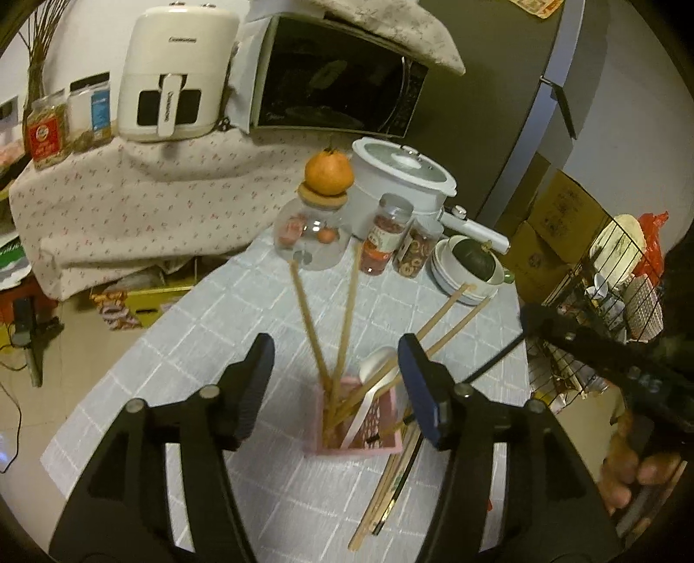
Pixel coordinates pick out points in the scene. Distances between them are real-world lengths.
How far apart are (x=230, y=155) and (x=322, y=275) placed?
32.1 cm

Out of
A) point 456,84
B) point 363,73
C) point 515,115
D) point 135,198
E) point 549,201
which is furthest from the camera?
point 549,201

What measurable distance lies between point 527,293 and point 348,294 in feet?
3.525

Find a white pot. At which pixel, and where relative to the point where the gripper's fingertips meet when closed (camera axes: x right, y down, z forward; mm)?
(399,182), offset (114, -195, 315)

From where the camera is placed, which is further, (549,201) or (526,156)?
(549,201)

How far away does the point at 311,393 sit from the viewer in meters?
0.311

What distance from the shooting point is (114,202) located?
0.388 metres

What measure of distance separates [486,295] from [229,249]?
0.577m

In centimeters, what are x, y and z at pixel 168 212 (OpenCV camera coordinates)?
(-36.3, -13.1, 48.8)

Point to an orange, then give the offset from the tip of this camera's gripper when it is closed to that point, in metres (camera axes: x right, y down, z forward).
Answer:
(328, 171), offset (-0.010, -0.186, 0.249)

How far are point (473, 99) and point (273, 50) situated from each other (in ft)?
2.046

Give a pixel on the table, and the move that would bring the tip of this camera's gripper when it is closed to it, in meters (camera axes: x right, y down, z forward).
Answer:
(217, 329), offset (-0.161, 0.043, 0.206)

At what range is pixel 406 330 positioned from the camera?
42.4cm

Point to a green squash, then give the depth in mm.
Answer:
(475,258), 464 mm

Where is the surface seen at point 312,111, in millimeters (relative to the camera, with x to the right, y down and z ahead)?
(-48, -343, 491)

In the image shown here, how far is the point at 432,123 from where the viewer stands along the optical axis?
766 millimetres

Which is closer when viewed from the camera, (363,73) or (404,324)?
(404,324)

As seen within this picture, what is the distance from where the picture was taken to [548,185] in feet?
2.800

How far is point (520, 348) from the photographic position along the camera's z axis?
0.453 meters

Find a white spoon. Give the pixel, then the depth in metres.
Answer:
(373, 365), 0.223 metres

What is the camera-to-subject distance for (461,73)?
1.705 feet

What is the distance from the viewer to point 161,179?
44.0cm
